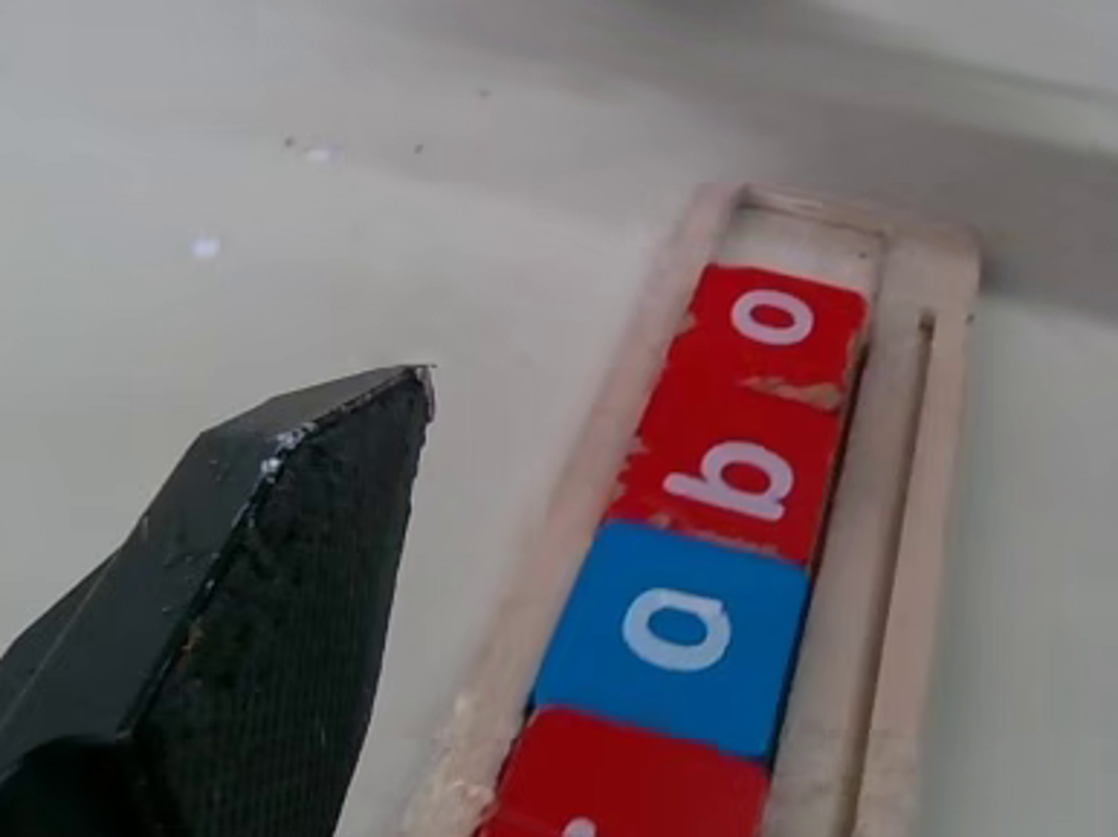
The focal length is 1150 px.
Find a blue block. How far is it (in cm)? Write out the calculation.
Location: (676, 638)
Edge pixels: (565, 611), (793, 666)
Size in pixels = √((793 − 565)² + (666 − 611)²) = 235 px
Real size ≈ 3.2 cm
Depth = focal length × real size ÷ size in pixels = 1150 × 3.2 ÷ 235 = 15.7 cm
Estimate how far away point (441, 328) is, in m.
0.20
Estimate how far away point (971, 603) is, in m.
0.17
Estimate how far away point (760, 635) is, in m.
0.16
